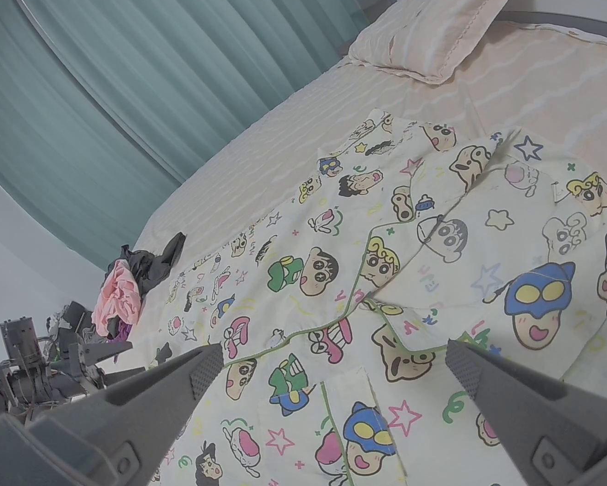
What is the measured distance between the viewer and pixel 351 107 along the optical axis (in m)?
0.49

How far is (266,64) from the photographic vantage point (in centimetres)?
121.1

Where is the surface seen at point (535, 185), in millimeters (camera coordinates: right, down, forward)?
(197, -47, 143)

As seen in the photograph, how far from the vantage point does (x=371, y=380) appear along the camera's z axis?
6.16 inches

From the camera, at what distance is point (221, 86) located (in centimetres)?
126.3

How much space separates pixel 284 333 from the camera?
9.12 inches

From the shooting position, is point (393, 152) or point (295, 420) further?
point (393, 152)

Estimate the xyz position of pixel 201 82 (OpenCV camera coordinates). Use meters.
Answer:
(-0.653, -0.964, 1.230)

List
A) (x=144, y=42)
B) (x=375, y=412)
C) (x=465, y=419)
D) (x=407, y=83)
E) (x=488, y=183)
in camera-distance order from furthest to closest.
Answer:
(x=144, y=42)
(x=407, y=83)
(x=488, y=183)
(x=375, y=412)
(x=465, y=419)

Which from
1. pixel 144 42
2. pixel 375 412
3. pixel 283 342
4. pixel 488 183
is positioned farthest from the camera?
pixel 144 42

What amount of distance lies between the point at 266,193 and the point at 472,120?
1.250ft

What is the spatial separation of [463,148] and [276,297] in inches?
9.99

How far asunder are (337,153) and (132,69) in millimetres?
1638

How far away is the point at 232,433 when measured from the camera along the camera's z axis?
0.20 metres

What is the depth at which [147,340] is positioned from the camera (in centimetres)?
44.6

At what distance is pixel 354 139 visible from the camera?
373 millimetres

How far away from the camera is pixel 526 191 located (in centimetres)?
14.7

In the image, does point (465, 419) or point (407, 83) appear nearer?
point (465, 419)

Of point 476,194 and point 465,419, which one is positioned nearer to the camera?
point 465,419

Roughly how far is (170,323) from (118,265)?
439mm

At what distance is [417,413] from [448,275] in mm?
105

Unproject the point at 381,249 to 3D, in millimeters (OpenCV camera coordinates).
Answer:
(72, 7, 213)

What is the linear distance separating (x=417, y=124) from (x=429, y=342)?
24.8 cm
